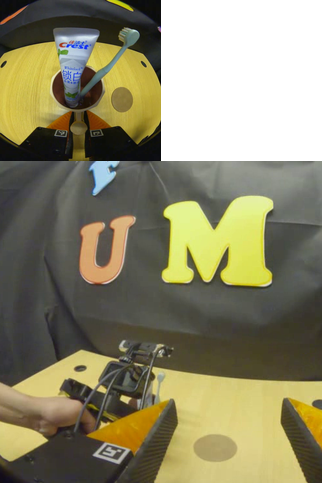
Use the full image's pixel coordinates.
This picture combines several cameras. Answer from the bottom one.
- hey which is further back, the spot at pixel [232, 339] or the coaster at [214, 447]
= spot at pixel [232, 339]
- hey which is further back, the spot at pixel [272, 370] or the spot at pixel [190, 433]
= spot at pixel [272, 370]
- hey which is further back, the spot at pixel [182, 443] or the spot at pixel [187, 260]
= spot at pixel [187, 260]
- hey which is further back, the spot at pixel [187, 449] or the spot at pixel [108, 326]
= spot at pixel [108, 326]
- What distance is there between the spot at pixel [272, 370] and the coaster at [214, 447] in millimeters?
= 333
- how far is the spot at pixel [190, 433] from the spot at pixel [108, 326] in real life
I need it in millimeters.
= 541
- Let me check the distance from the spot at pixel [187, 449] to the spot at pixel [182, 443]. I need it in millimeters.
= 22
